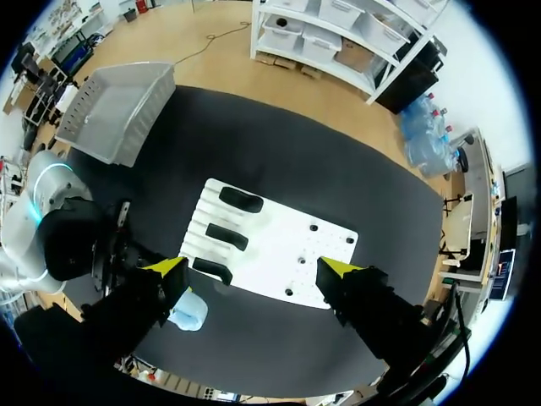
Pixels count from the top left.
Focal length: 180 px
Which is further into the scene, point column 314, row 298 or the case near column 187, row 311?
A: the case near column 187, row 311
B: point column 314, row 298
B

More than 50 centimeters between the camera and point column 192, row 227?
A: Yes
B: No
B

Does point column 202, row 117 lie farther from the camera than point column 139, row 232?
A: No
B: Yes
B

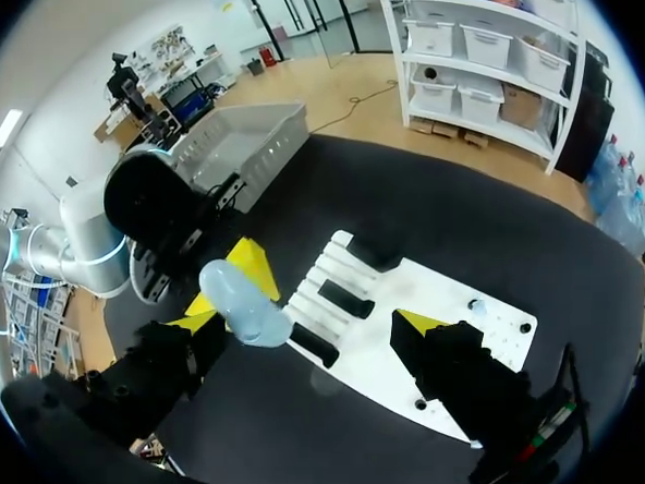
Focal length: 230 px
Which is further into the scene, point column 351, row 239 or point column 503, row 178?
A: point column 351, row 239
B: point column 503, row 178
B

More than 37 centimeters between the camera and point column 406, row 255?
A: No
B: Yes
A

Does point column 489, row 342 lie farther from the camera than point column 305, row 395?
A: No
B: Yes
A

